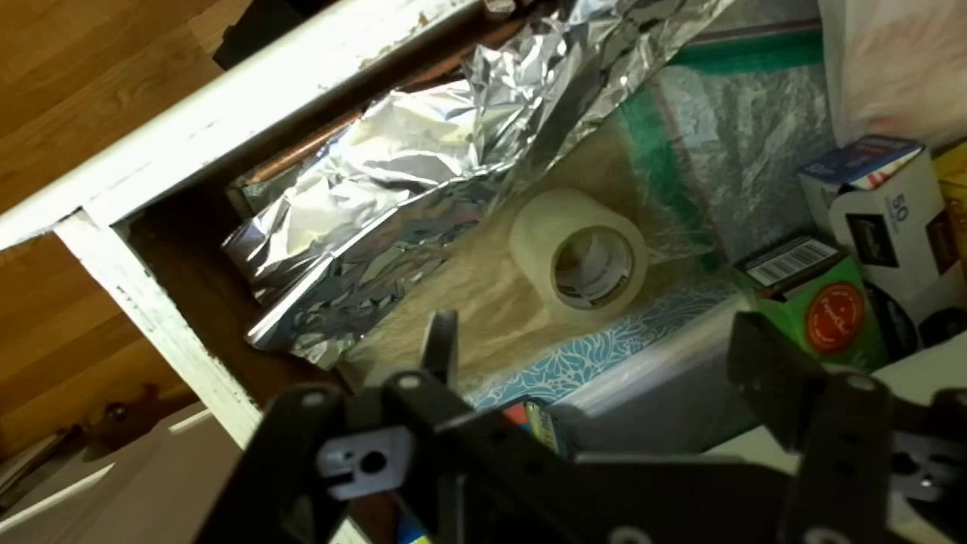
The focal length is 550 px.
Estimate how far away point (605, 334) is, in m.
0.333
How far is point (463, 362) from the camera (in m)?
0.332
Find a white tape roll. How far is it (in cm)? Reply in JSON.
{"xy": [552, 251], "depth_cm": 26.7}
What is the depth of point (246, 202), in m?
0.296
